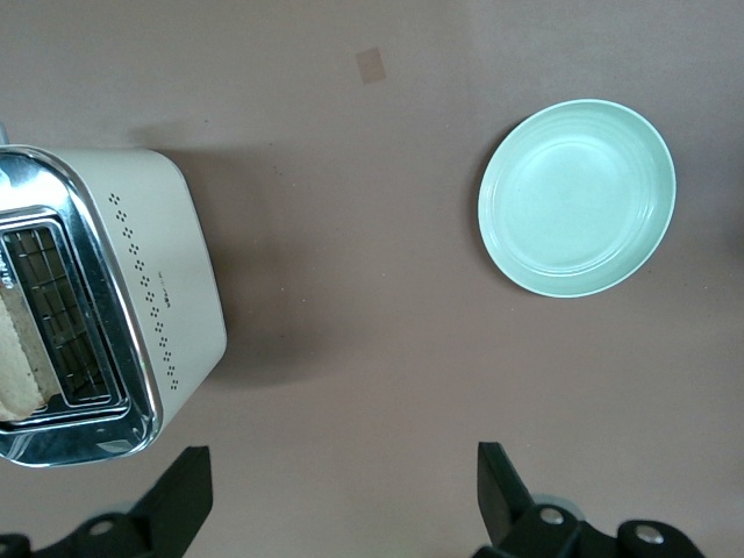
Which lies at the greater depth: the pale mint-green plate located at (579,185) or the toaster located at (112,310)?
the pale mint-green plate

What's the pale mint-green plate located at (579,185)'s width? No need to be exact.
20 cm

